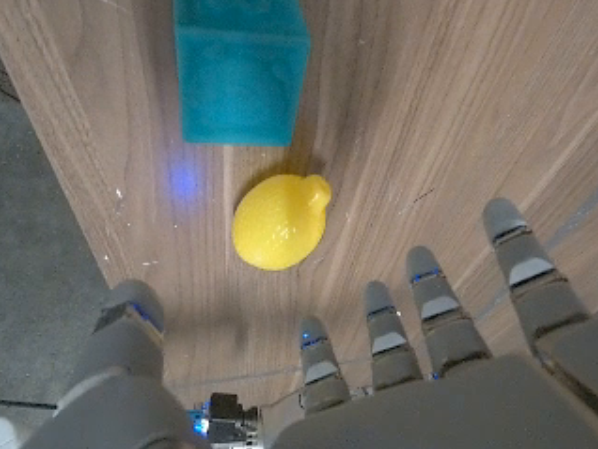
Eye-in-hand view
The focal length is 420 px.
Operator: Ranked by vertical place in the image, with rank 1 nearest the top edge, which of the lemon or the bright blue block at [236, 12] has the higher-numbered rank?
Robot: The lemon
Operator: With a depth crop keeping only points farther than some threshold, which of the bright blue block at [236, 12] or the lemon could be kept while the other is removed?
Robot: The lemon
